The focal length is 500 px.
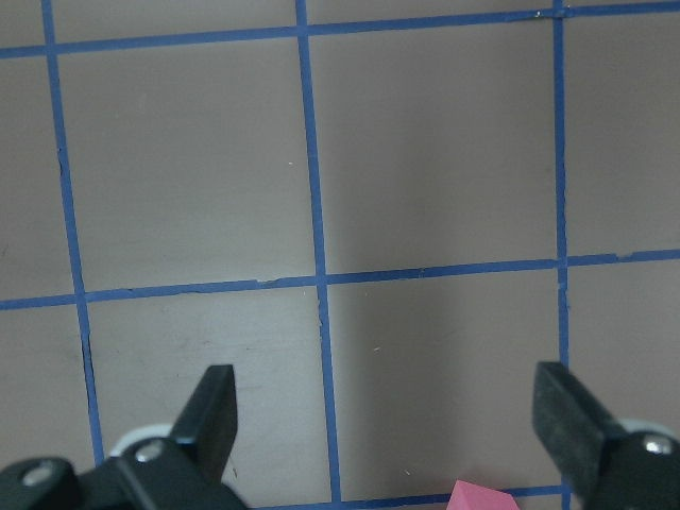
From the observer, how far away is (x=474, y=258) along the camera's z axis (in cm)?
49.0

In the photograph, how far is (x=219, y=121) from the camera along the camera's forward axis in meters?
0.476

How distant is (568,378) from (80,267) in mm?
483

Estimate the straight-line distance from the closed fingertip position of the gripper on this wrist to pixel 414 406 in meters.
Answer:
0.368

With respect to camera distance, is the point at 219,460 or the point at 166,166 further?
the point at 166,166

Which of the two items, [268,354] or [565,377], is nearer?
[565,377]

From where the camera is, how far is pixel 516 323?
496 mm

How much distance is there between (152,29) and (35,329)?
1.037ft

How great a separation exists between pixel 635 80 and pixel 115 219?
20.47 inches

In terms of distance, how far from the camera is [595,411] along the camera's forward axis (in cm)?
11.3

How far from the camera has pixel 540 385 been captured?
139mm

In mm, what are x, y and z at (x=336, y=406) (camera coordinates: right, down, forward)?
(-13, 155, 504)

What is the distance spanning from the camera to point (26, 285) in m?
0.490

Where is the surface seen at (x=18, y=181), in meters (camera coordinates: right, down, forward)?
(-0.320, -0.070, 0.480)

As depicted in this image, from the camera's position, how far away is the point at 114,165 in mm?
479

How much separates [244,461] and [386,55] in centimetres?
42.7

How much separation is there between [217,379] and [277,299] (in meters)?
0.363

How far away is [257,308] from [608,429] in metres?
0.414

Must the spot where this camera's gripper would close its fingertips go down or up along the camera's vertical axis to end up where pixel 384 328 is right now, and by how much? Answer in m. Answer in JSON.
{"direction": "down", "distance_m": 0.037}

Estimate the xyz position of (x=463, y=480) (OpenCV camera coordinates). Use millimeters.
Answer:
(119, 235, 512)

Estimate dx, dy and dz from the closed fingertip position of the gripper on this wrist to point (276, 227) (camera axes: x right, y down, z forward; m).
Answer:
(-0.082, -0.064, 0.327)

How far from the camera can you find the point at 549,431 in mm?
132

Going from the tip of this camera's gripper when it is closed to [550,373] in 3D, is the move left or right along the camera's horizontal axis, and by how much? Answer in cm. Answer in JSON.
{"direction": "right", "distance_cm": 4.3}

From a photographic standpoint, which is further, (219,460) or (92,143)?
(92,143)

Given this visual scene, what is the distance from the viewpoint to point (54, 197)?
0.482m
